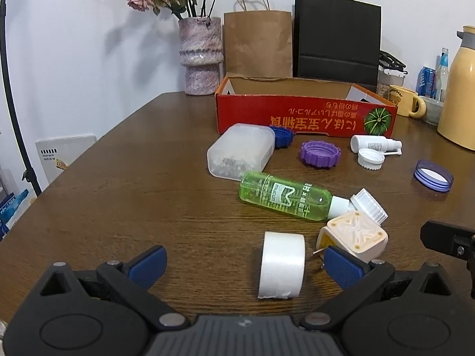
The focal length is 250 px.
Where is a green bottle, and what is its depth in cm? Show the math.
Position in the image: (286, 195)
Endpoints: (292, 214), (301, 183)
Size in the image = sqrt((301 - 292)**2 + (214 - 183)**2) = 32 px
Real size ~ 3.1 cm
Distance from the camera = focal length * real size / size in the image = 250 * 3.1 / 32 = 24.2 cm
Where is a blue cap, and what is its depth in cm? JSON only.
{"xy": [284, 137], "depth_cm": 36.0}
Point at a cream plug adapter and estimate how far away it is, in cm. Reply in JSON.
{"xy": [356, 235], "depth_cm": 17.1}
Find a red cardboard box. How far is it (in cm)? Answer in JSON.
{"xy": [297, 117], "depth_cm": 40.1}
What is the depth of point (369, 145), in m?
0.35
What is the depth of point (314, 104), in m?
0.39
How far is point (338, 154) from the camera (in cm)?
31.5
